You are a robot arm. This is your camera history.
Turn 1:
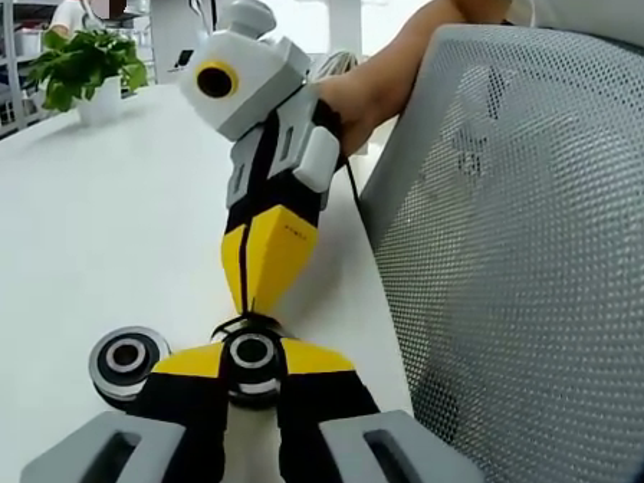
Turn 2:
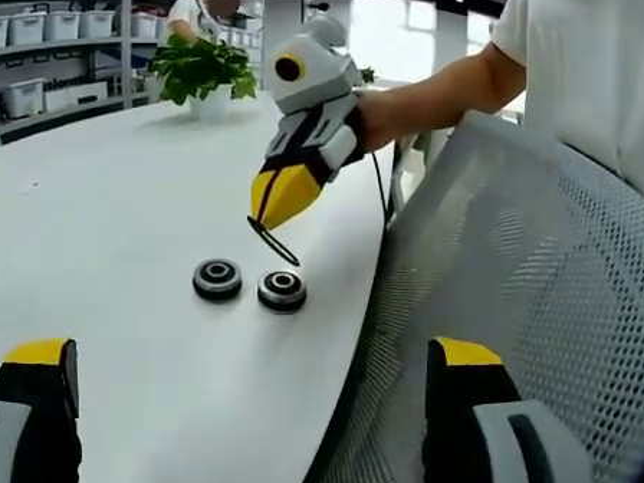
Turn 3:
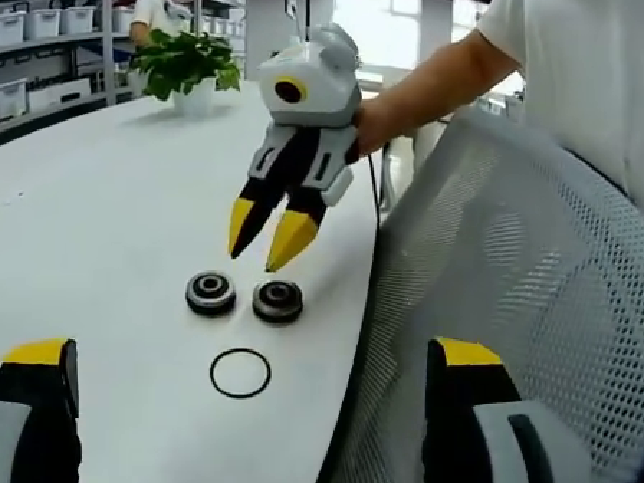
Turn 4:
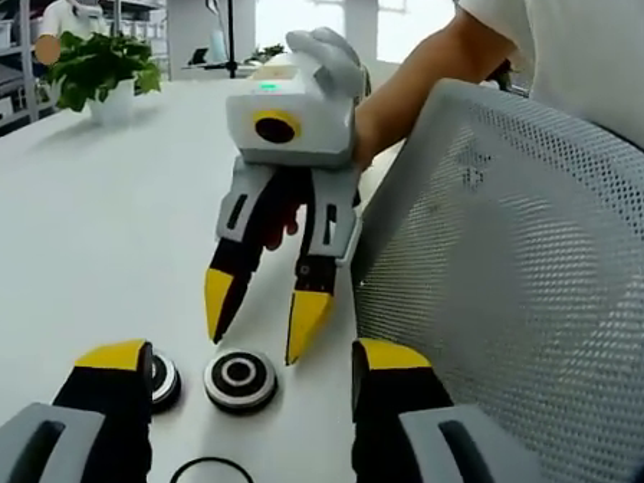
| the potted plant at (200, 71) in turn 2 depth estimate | 0.779m. |
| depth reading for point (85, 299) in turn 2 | 0.216m. |
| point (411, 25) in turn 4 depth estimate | 4.473m. |
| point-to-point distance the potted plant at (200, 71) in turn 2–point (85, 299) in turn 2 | 0.828m. |
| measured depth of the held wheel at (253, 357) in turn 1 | 0.122m. |
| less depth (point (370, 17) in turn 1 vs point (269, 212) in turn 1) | Point (269, 212) in turn 1. |
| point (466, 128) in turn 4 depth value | 0.214m. |
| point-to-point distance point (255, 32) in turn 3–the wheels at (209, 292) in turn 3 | 6.019m. |
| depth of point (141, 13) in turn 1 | 2.937m. |
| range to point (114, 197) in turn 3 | 0.386m. |
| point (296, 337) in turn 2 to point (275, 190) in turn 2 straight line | 0.117m. |
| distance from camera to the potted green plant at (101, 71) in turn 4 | 0.546m. |
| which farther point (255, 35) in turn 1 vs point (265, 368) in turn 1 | Point (255, 35) in turn 1. |
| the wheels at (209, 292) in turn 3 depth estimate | 0.243m. |
